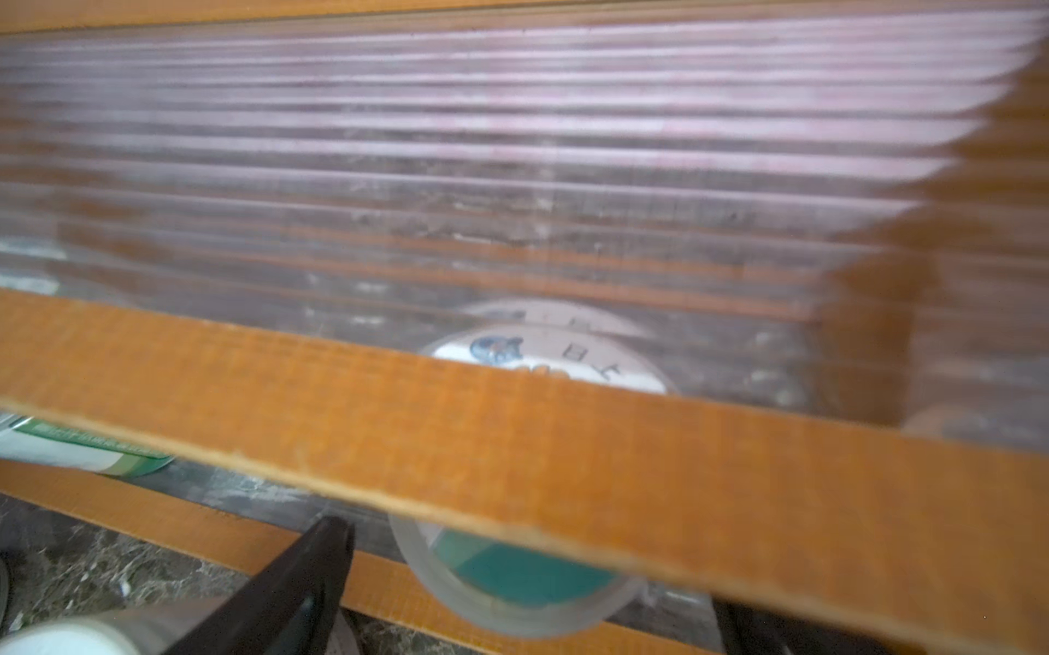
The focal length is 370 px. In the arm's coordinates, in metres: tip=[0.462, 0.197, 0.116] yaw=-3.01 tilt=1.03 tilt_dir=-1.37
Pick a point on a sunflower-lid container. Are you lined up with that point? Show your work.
Sunflower-lid container: at (527, 590)
Going straight down, the gripper lands at: (523, 537)
Error right in the image ≈ 0.002 m
Error up in the image ≈ -0.011 m
Image right, in the arm's axes = (cos(yaw), sin(yaw)) = (cos(-3.01), sin(-3.01)) = (-0.991, -0.131)
Image up, in the arm's axes = (-sin(yaw), cos(yaw)) = (0.131, -0.991)
Move = error right · image right + error up · image up = 0.002 · (-0.991, -0.131) + (-0.011) · (0.131, -0.991) = (-0.003, 0.011) m
Target = tip + move = (0.462, 0.197) + (-0.003, 0.011) = (0.459, 0.208) m
Distance to move = √((-0.003)² + 0.011²) = 0.011 m
Lined up (within 0.02 m)? 0.011 < 0.02, so yes
